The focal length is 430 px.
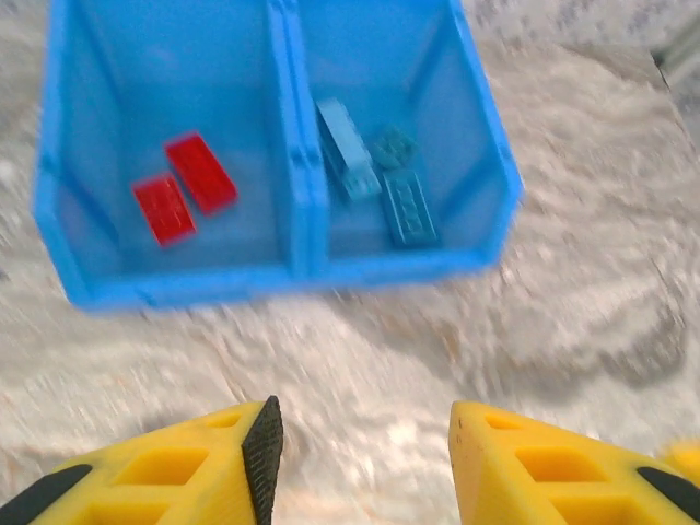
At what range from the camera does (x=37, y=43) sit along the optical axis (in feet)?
1.277

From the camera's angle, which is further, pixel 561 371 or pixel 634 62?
pixel 634 62

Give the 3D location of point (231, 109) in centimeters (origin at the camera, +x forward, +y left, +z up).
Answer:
(40.1, 11.6, 14.4)

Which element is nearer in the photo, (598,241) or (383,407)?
(383,407)

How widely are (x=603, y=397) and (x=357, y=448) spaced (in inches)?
9.08

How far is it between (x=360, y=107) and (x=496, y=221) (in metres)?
0.196

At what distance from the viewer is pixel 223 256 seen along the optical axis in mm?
352

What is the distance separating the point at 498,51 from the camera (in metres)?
0.517

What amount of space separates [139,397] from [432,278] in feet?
0.813

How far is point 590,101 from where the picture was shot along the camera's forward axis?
52.0cm

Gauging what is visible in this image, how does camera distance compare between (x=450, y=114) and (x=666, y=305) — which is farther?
(x=666, y=305)

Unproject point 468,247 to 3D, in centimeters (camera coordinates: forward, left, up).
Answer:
(36.2, -9.5, 1.3)

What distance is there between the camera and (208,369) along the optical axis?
0.323 m

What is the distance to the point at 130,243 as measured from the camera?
0.339 metres

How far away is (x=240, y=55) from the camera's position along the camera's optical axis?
1.245 feet

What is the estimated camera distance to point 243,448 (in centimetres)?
6.9

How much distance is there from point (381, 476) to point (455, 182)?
246 millimetres

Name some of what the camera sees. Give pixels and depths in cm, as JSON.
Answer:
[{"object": "blue bin", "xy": [273, 287], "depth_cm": 30.4}, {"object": "table", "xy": [569, 273], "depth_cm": 42.3}]
